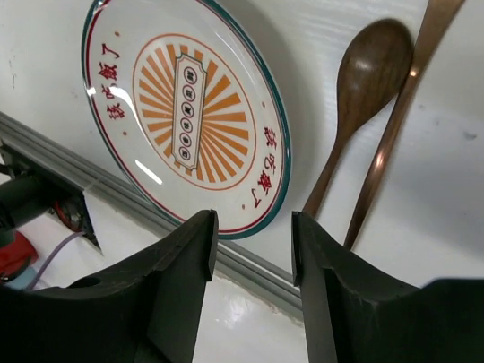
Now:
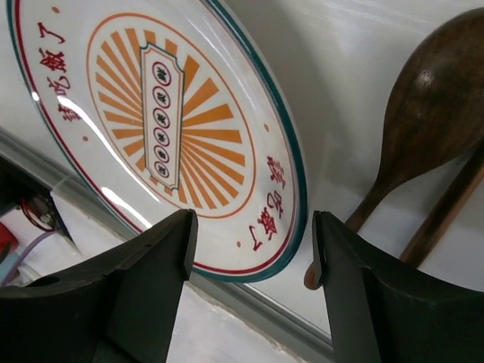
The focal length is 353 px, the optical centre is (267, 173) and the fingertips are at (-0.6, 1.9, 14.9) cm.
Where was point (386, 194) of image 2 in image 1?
[346, 140]
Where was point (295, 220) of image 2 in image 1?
[283, 172]
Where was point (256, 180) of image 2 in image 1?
[256, 149]
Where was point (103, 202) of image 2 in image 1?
[135, 187]
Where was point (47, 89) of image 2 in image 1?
[100, 94]
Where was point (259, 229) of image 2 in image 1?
[259, 189]
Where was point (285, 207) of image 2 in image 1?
[277, 164]
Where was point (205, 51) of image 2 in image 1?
[223, 55]
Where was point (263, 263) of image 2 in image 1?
[262, 215]
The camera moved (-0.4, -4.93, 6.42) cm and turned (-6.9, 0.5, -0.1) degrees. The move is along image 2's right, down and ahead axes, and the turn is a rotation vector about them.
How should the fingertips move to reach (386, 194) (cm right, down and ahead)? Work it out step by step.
Match in image 1: (346, 140)
Lens distortion: small
Without the rotation = (346, 140) rotated by (6.9, -0.5, 0.1) degrees = (344, 97)
Disparity in y = 97 - 194 = -97 px
Pixels from centre = 97 - 173 = -76 px
Depth = (focal length × move down - pixels from centre × move ahead) / disparity = (353 × (-4.93) - (-76) × 6.42) / (-97) = (-1740.29 - (-487.92)) / (-97) = -1252.37 / (-97) = 12.9 cm
Right of the camera = (x - centre x) × depth / focal length = (386 - 267) × 12.9 / 353 = 4.3 cm
Down from the camera = (y - centre y) × depth / focal length = (194 - 173) × 12.9 / 353 = 0.8 cm
Offset = (right, down, depth) - fingertips = (4.3, 0.8, 12.9) - (-0.6, 1.9, 14.9) = (4.9, -1.1, -2.0) cm
Between the fingers? no
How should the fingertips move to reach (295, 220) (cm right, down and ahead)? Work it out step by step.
Match in image 1: (283, 172)
Lens distortion: small
Without the rotation = (283, 172) rotated by (6.9, -0.5, 0.1) degrees = (280, 129)
Disparity in y = 129 - 220 = -91 px
Pixels from centre = 129 - 173 = -44 px
Depth = (focal length × move down - pixels from centre × move ahead) / disparity = (353 × (-4.93) - (-44) × 6.42) / (-91) = (-1740.29 - (-282.48)) / (-91) = -1457.81 / (-91) = 16.0 cm
Right of the camera = (x - centre x) × depth / focal length = (295 - 267) × 16.0 / 353 = 1.3 cm
Down from the camera = (y - centre y) × depth / focal length = (220 - 173) × 16.0 / 353 = 2.1 cm
Offset = (right, down, depth) - fingertips = (1.3, 2.1, 16.0) - (-0.6, 1.9, 14.9) = (1.9, 0.2, 1.1) cm
Between the fingers? maybe
